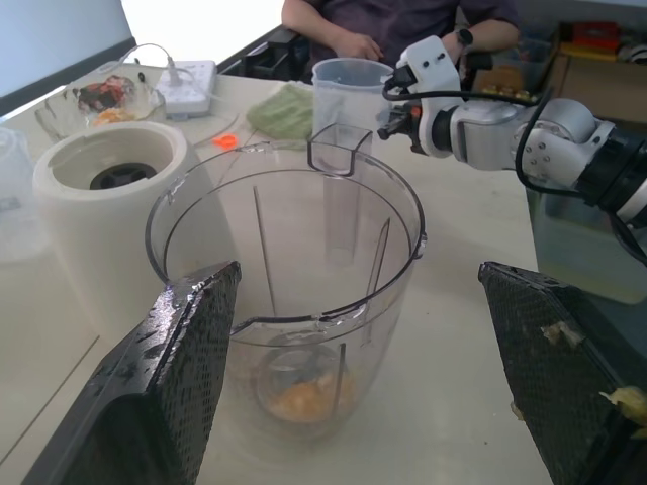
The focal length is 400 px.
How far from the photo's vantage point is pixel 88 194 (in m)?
0.247

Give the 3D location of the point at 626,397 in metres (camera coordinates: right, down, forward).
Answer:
(0.042, 0.022, 0.054)

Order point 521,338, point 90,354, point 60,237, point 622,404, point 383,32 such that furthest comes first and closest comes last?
point 383,32 > point 90,354 > point 60,237 > point 521,338 > point 622,404

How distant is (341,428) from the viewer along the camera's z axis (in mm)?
291

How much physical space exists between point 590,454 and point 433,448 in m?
0.251

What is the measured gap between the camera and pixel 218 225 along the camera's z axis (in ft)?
0.813

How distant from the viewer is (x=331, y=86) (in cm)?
43.7

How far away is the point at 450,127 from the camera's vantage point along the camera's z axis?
36.3 cm

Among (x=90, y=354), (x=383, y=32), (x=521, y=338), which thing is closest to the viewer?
(x=521, y=338)

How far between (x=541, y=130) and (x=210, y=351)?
1.056ft

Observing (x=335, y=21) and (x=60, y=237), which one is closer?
(x=60, y=237)

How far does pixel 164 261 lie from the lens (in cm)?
18.9

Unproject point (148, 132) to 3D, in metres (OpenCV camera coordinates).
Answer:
(-0.131, -0.083, 0.305)

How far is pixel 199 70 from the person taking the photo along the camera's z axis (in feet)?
2.340

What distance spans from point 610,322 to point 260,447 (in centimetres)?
26.9

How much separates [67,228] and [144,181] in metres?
0.057

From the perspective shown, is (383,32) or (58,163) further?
(383,32)

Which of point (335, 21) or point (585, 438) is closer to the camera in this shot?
point (585, 438)

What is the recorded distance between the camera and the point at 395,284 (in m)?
0.156

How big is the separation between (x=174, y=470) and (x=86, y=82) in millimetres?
836

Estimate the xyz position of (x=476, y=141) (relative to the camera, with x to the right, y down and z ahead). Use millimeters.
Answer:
(138, -88, 350)

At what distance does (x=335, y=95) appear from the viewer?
439 millimetres

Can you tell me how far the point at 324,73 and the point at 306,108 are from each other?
12.4 centimetres
